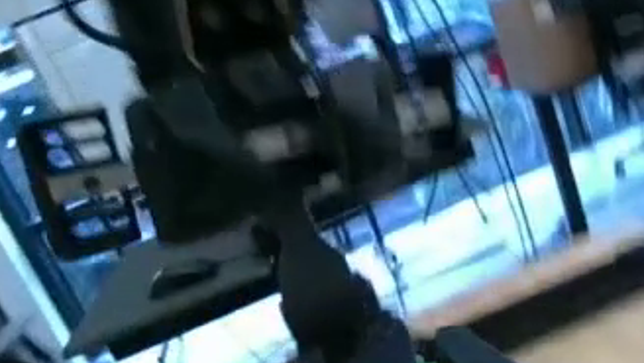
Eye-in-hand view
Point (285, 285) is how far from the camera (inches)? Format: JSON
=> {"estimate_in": 24}
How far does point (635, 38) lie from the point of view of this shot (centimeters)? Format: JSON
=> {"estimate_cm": 215}
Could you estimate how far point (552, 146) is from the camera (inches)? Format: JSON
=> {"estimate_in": 103}
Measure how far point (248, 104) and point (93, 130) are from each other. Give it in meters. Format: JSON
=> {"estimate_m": 0.06}
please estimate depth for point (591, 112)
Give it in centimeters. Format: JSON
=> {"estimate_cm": 353}
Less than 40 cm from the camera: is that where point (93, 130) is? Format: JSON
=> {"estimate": true}
